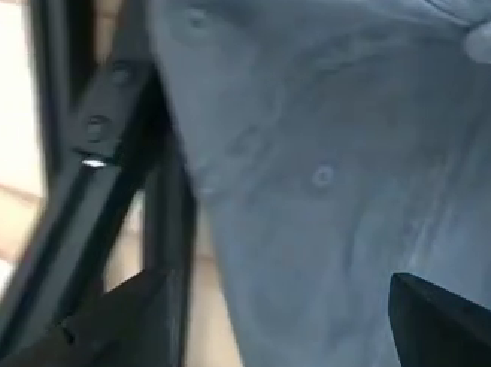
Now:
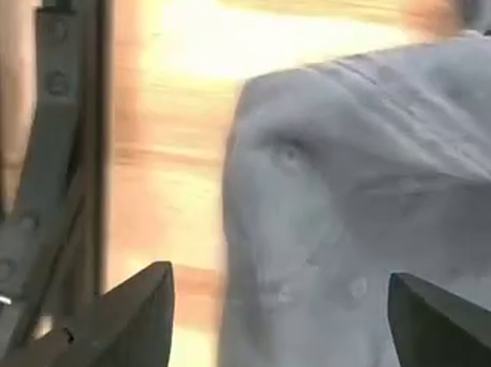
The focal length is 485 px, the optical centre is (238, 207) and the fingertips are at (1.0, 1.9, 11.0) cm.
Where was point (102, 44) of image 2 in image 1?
out of view
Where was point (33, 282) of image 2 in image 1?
[128, 144]
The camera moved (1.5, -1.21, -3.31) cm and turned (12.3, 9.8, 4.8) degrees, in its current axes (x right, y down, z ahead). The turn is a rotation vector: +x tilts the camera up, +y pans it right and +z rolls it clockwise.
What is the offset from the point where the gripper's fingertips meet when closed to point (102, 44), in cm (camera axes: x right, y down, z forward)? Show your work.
In image 1: out of view, so can't triangulate
Estimated depth ≈ 21.2 cm
Right of the camera = (x − centre x) × depth ÷ focal length = (102 − 238) × 21.2 ÷ 485 = -5.9 cm
Down from the camera = (y − centre y) × depth ÷ focal length = (44 − 207) × 21.2 ÷ 485 = -7.1 cm
From the fingertips = (right, down, depth) − fingertips = (-5.9, -7.1, 21.2) − (1.0, 1.9, 11.0) = (-6.9, -9.0, 10.2) cm
Between the fingers? no
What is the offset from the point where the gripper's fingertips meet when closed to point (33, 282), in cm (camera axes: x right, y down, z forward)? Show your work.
In image 1: (128, 144)
Lens distortion: small
Without the rotation = (128, 144) rotated by (-12.3, -9.8, -4.8) degrees = (36, 262)
Shift in y = 262 − 282 = -20 px
Pixels from centre = 262 − 207 = 55 px
Depth = (focal length × move down − pixels from centre × move ahead) ÷ shift = (485 × (-1.21) − 55 × (-3.31)) ÷ (-20) = (-586.85 − (-182.05)) ÷ (-20) = -404.8 ÷ (-20) = 20.2 cm
Right of the camera = (x − centre x) × depth ÷ focal length = (33 − 238) × 20.2 ÷ 485 = -8.5 cm
Down from the camera = (y − centre y) × depth ÷ focal length = (282 − 207) × 20.2 ÷ 485 = 3.1 cm
From the fingertips = (right, down, depth) − fingertips = (-8.5, 3.1, 20.2) − (1.0, 1.9, 11.0) = (-9.5, 1.2, 9.2) cm
Between the fingers? no
